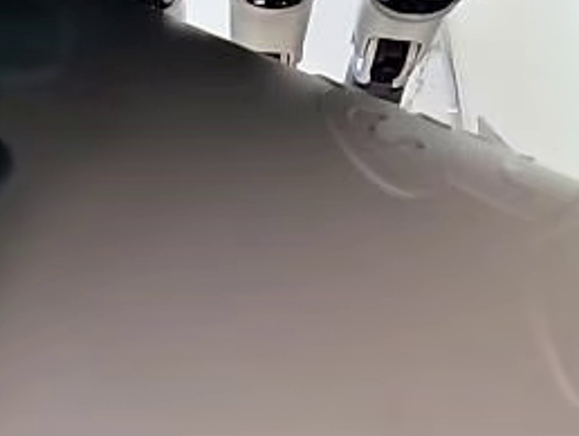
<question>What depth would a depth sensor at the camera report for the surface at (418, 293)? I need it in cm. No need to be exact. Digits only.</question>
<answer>10</answer>
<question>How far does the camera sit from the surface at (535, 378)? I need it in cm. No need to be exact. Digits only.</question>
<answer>9</answer>
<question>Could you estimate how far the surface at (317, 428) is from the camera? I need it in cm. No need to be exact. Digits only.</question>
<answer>9</answer>
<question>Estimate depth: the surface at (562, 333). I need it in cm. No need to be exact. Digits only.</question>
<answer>9</answer>
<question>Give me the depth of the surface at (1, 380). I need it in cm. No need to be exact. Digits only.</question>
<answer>7</answer>
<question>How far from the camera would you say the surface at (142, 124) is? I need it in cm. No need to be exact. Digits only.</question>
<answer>9</answer>
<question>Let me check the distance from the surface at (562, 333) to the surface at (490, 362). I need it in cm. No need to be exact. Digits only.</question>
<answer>1</answer>
